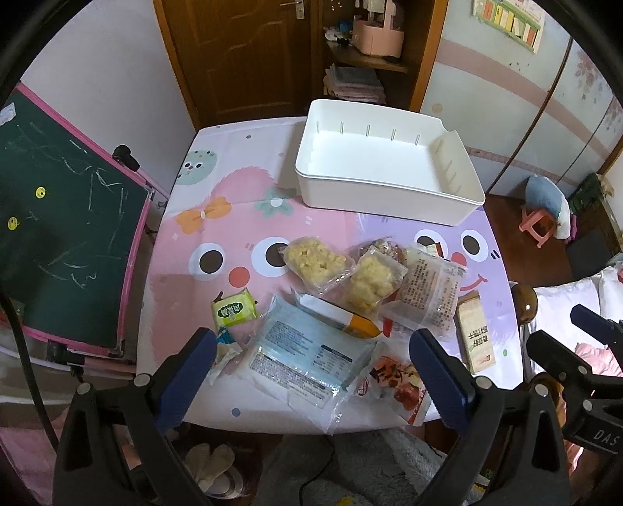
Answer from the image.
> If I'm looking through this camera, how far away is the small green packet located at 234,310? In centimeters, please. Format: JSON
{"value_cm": 31.8}
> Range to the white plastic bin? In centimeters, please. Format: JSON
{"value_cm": 45.6}
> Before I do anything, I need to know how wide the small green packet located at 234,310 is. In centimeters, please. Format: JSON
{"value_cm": 3.9}
